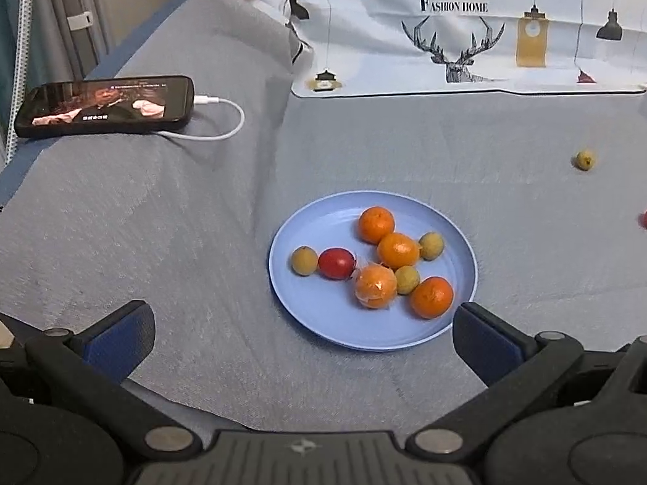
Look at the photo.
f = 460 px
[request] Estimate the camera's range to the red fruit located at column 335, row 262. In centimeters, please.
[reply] approximately 42.8cm
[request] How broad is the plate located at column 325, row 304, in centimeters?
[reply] approximately 19.9cm
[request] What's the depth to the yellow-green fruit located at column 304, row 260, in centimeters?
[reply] approximately 43.4cm
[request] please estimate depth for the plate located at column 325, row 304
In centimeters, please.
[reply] approximately 41.4cm
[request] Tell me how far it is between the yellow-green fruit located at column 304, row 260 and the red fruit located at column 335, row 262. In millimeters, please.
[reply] approximately 30mm
